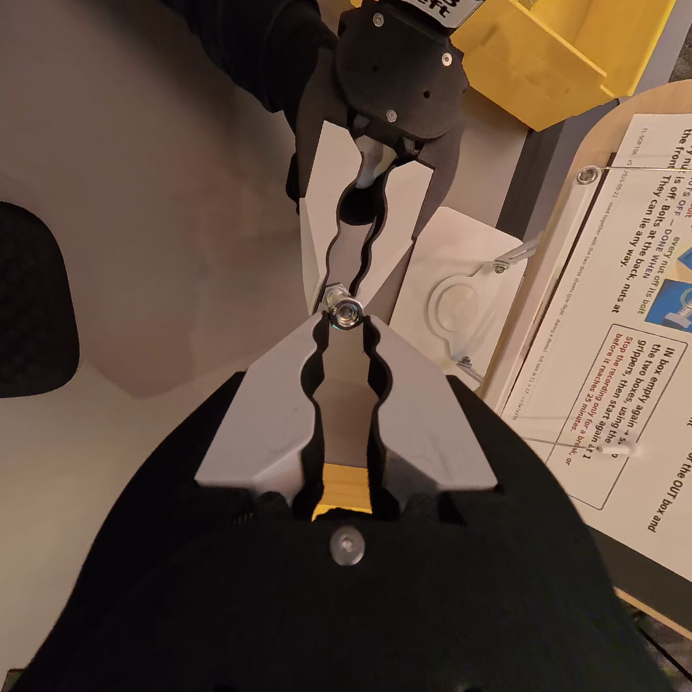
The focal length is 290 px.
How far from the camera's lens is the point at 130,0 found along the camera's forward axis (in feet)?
0.86

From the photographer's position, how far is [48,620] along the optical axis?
0.36m

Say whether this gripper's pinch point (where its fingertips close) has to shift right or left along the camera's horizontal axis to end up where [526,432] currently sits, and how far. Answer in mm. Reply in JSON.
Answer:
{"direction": "right", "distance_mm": 139}

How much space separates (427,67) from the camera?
0.15 m

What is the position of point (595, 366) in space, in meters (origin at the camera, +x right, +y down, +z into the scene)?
(0.179, 0.014, 0.208)

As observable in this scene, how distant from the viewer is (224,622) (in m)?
0.04

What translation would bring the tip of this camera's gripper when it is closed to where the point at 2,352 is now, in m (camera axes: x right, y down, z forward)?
(-0.329, 0.021, 0.125)

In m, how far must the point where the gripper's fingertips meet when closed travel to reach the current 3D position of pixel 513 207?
0.37

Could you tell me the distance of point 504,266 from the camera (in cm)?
36.9

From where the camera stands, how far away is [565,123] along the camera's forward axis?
0.38m

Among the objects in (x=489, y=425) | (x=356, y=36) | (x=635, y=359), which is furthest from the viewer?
(x=635, y=359)

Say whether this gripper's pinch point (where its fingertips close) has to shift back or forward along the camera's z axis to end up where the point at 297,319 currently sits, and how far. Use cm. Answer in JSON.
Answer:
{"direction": "forward", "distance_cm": 20.2}

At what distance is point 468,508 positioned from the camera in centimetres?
5.9

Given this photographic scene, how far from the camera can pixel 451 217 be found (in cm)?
36.8

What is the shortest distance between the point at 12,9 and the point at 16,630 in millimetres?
651

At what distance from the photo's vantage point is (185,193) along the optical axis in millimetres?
303

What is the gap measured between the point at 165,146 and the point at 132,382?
252mm

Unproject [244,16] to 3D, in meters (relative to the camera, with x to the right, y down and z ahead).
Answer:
(-0.070, -0.227, 0.200)

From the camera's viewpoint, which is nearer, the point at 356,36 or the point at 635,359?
the point at 356,36

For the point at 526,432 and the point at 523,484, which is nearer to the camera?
the point at 523,484

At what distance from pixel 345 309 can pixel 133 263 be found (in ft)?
0.92

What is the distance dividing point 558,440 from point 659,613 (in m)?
0.12

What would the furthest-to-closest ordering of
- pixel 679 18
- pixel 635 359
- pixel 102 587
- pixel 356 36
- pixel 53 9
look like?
pixel 679 18 → pixel 53 9 → pixel 635 359 → pixel 356 36 → pixel 102 587

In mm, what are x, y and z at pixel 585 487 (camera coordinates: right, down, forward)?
(172, 102, 209)

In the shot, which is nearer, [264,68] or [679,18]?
[264,68]

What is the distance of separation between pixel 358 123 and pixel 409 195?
45 mm

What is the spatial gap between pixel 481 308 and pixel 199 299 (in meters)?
0.36
